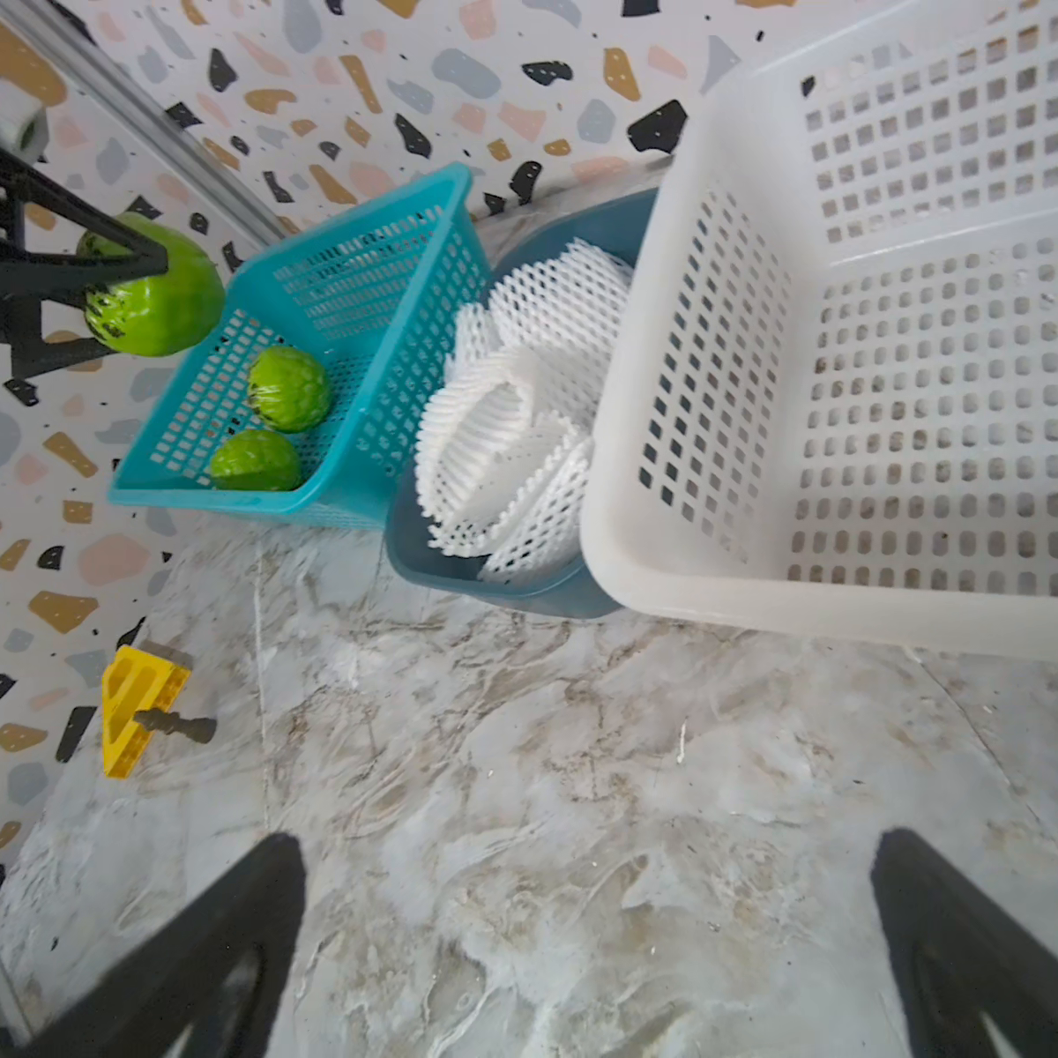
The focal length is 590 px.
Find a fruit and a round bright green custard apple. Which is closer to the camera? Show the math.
Fruit: pixel (288, 380), depth ≈ 53.7 cm
Round bright green custard apple: pixel (159, 314), depth ≈ 34.2 cm
Compare the depths: 34.2 < 53.7
Answer: round bright green custard apple
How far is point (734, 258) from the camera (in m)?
0.287
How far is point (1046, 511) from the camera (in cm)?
22.7
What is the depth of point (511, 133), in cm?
54.2
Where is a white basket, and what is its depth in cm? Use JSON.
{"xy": [1029, 387], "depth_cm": 25.0}
